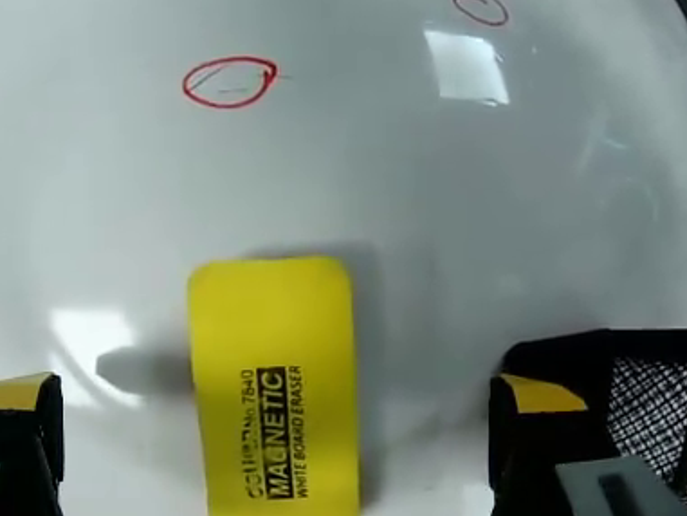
> Check whether the distance from the camera to the point at (321, 62) exceeds 90mm. Yes or no?
yes
> Of the point at (320, 376) and the point at (388, 206), is the latter farther from the camera? Yes or no?
yes
> Of the point at (491, 280) and the point at (110, 273), which lies nearer to the camera?
point at (110, 273)
> Need depth of the point at (469, 170) from the camera. I need it in millimetres. Number only.
157
> Find the distance between the point at (74, 359) and the camera. I need it in millimetres. Number only.
118
